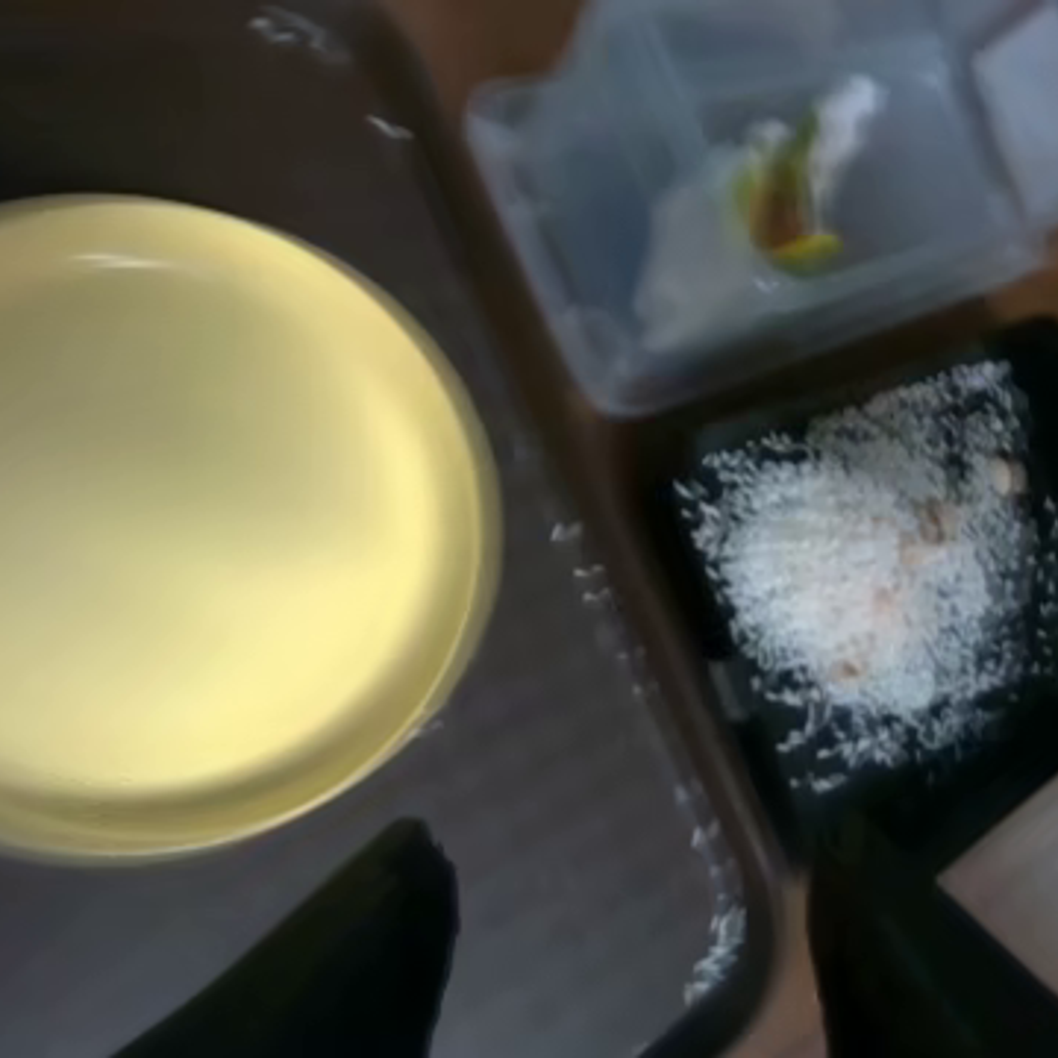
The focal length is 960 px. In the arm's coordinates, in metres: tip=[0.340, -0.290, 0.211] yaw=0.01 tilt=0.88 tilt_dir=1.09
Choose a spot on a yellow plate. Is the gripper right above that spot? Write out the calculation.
Yellow plate: pixel (110, 489)
Going straight down, the gripper lands at: (237, 828)
Error right in the picture ≈ -0.046 m
Error up in the picture ≈ 0.092 m
Picture right, in the arm's axes = (cos(yaw), sin(yaw)) = (cos(0.01), sin(0.01)) = (1.000, 0.010)
Picture up, in the arm's axes = (-sin(yaw), cos(yaw)) = (-0.010, 1.000)
Move = error right × picture right + error up × picture up = -0.046 × (1.000, 0.010) + 0.092 × (-0.010, 1.000) = (-0.047, 0.092) m
New position = tip + move = (0.340, -0.290) + (-0.047, 0.092) = (0.293, -0.198) m
Length of the move = √((-0.047)² + 0.092²) = 0.103 m
Lined up (within 0.02 m)? 0.103 ≥ 0.02, so no
